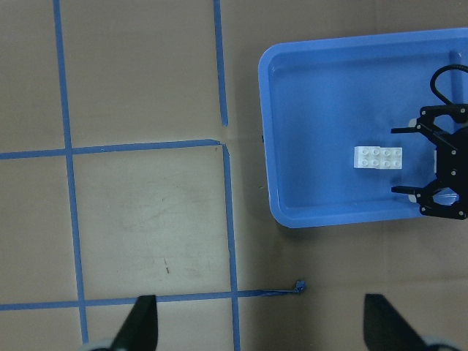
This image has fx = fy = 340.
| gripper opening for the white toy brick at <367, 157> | 1.3 inches |
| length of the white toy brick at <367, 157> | 2.7 inches |
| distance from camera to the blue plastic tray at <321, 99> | 20.3 inches |
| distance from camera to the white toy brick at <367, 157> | 19.7 inches |
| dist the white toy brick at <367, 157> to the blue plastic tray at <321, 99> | 4.4 inches |
